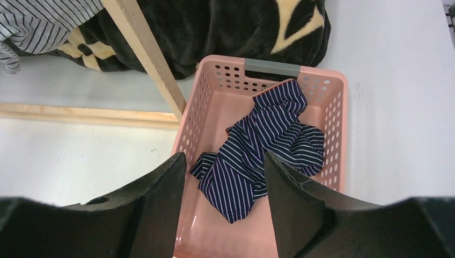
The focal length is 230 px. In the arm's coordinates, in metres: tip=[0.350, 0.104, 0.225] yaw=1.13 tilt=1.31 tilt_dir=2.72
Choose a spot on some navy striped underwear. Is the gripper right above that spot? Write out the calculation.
Navy striped underwear: at (228, 171)
Where the gripper would land: (234, 196)
Error right in the picture ≈ -0.008 m
Error up in the picture ≈ 0.032 m
Picture right, in the arm's axes = (cos(yaw), sin(yaw)) = (cos(1.13), sin(1.13)) = (0.427, 0.904)
Picture up, in the arm's axes = (-sin(yaw), cos(yaw)) = (-0.904, 0.427)
Move = error right × picture right + error up × picture up = -0.008 × (0.427, 0.904) + 0.032 × (-0.904, 0.427) = (-0.032, 0.006) m
Goal = tip + move = (0.350, 0.104) + (-0.032, 0.006) = (0.318, 0.110) m
Distance to move = √((-0.032)² + 0.006²) = 0.033 m
Lined up (within 0.02 m)? 0.033 ≥ 0.02, so no
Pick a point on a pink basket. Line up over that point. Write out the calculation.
Pink basket: at (211, 237)
Where the gripper would land: (234, 196)
Error right in the picture ≈ -0.037 m
Error up in the picture ≈ -0.052 m
Picture right, in the arm's axes = (cos(yaw), sin(yaw)) = (cos(1.13), sin(1.13)) = (0.427, 0.904)
Picture up, in the arm's axes = (-sin(yaw), cos(yaw)) = (-0.904, 0.427)
Move = error right × picture right + error up × picture up = -0.037 × (0.427, 0.904) + (-0.052) × (-0.904, 0.427) = (0.031, -0.056) m
Goal = tip + move = (0.350, 0.104) + (0.031, -0.056) = (0.381, 0.048) m
Distance to move = √(0.031² + (-0.056)²) = 0.064 m
Lined up to begin with (within 0.02 m)? 0.064 ≥ 0.02, so no
